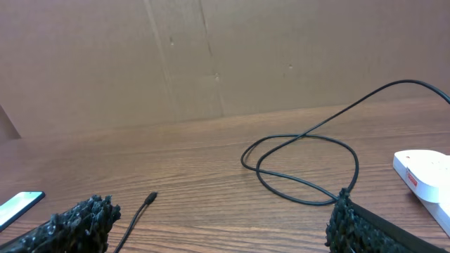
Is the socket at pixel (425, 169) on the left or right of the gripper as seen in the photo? right
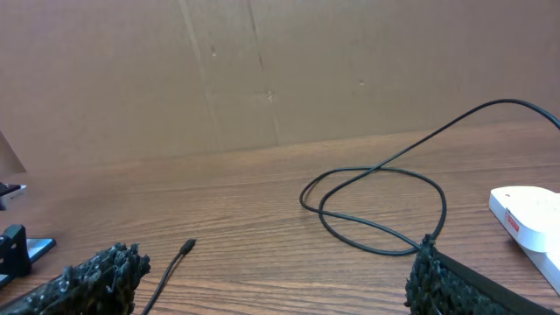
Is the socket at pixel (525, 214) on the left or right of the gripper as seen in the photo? right
